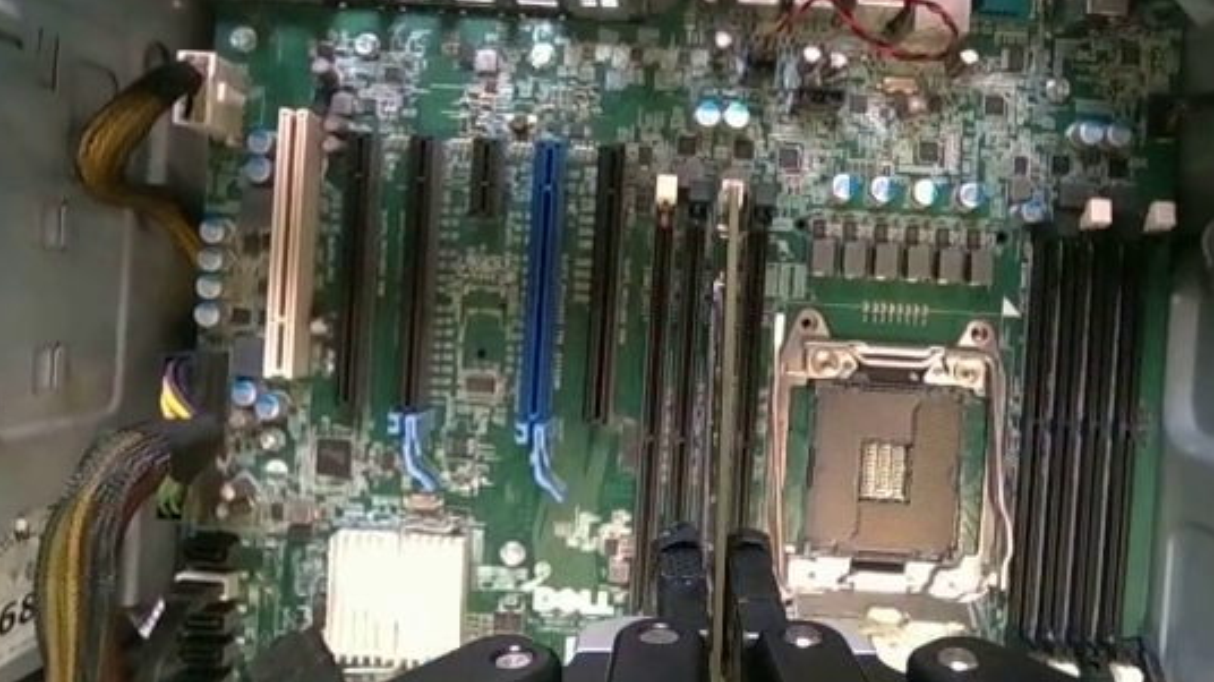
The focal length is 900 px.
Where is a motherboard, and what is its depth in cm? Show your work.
Location: (558, 291)
Endpoints: (199, 339), (1164, 310)
Size in the image = √((1164 - 199)² + (339 - 310)²) = 965 px
Physical size ≈ 32.1 cm
Distance from the camera = focal length · physical size / size in the image = 900 · 32.1 / 965 = 29.9 cm
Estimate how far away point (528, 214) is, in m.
0.29
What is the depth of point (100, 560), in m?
0.22
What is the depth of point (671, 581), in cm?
14.1
